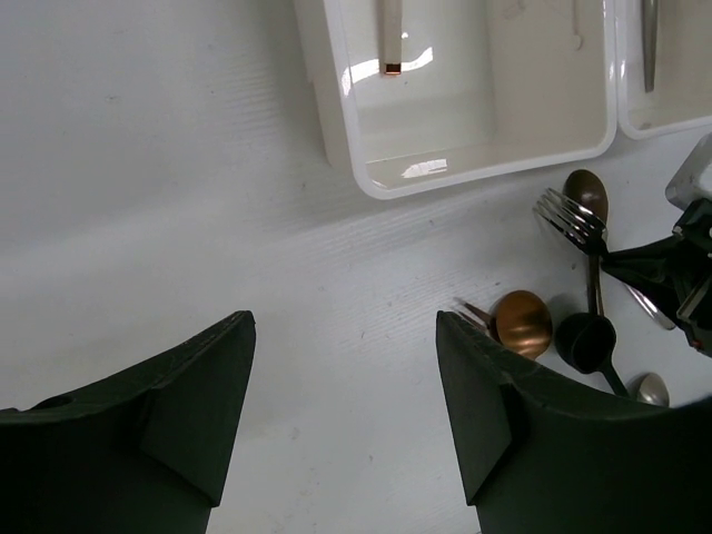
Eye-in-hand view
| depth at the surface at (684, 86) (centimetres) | 31.5 |
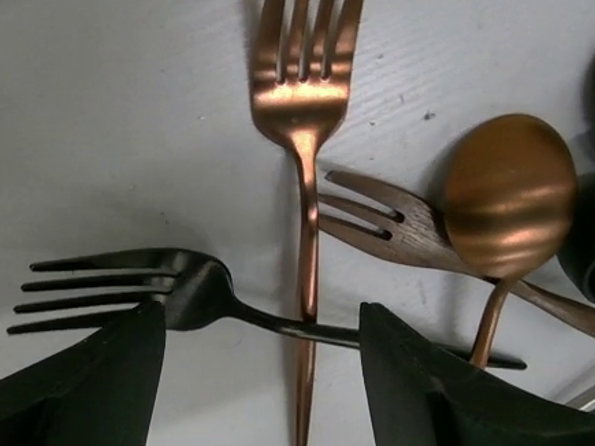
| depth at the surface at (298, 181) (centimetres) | 15.4 |
